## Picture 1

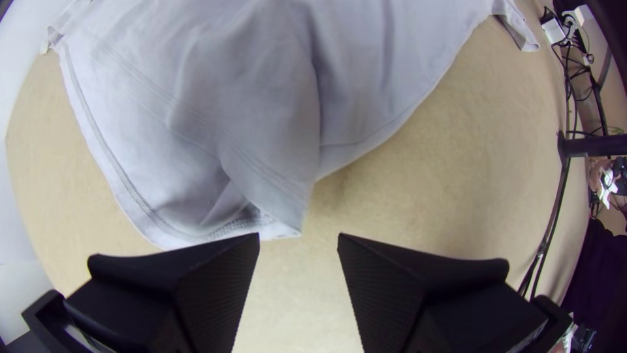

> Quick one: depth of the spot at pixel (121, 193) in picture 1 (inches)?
5.1
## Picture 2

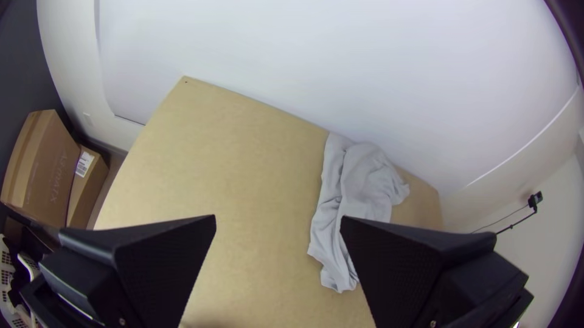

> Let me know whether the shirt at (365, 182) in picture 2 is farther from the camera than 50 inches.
no
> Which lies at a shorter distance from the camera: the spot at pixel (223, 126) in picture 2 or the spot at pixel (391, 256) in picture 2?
spot at pixel (391, 256) in picture 2
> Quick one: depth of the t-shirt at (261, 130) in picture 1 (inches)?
4.7
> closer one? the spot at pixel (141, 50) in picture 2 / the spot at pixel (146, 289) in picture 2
spot at pixel (146, 289) in picture 2
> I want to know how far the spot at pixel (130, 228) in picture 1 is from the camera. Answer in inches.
5.1
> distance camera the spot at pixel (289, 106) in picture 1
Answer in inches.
4.8
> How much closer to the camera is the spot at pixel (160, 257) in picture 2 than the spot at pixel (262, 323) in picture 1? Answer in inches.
3.1
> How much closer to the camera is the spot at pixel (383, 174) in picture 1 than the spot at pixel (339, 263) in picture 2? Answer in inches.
11.9
